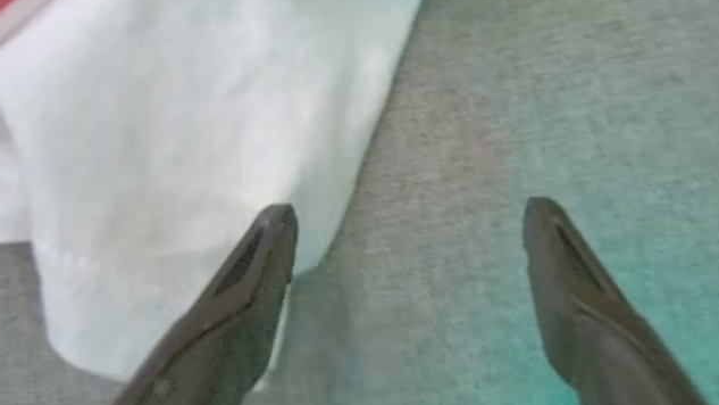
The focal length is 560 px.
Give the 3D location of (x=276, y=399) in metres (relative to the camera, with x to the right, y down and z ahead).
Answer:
(-0.017, 0.040, 0.118)

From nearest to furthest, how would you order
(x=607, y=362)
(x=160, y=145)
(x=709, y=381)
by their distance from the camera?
1. (x=607, y=362)
2. (x=709, y=381)
3. (x=160, y=145)

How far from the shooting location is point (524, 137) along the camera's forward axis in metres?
0.11

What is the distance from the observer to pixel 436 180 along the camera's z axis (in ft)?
0.39

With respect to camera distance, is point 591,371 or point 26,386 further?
point 26,386

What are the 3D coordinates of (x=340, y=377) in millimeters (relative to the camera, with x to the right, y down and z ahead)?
(-4, 35, 115)

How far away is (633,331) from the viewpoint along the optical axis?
0.07 meters

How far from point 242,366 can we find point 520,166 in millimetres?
66

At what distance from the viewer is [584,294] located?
8.1 centimetres

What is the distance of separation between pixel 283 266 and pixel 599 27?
0.270 ft

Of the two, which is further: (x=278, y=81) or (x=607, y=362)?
(x=278, y=81)

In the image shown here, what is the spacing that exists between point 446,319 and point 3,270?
111 mm

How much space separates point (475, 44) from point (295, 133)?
1.75 inches

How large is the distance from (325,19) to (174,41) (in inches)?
1.28

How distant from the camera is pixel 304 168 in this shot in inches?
4.62

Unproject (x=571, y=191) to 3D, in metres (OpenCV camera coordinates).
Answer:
(0.042, -0.002, 0.109)

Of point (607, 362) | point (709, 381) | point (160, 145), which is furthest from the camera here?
point (160, 145)

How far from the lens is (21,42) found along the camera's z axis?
0.391ft

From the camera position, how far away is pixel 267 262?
94mm

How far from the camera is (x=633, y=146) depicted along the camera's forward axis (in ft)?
0.35

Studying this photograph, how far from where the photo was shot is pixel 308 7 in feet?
0.41

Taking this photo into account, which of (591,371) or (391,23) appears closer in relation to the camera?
(591,371)
